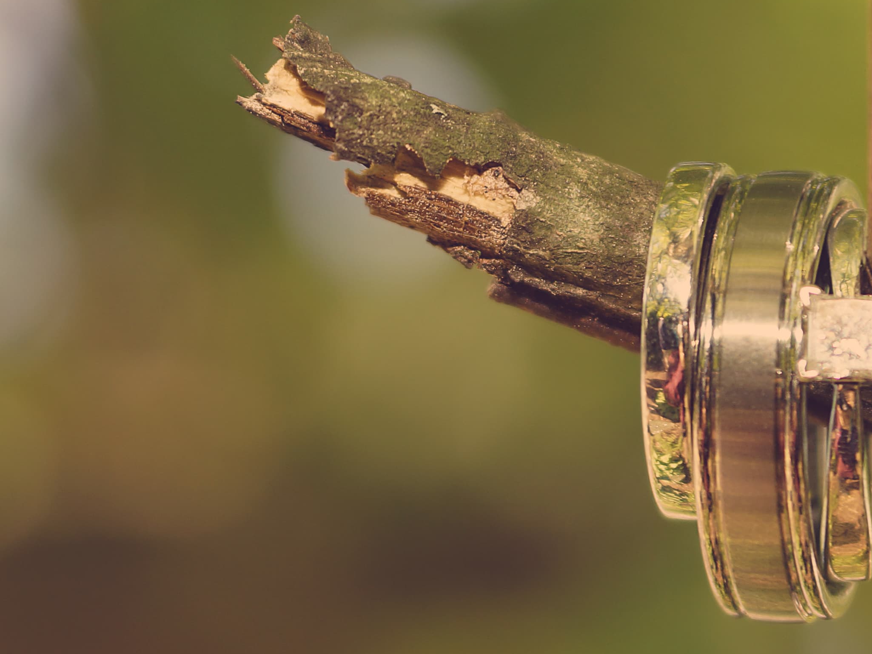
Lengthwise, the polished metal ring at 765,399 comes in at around 2.2 cm.
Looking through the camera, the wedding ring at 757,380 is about 6.3 cm away.
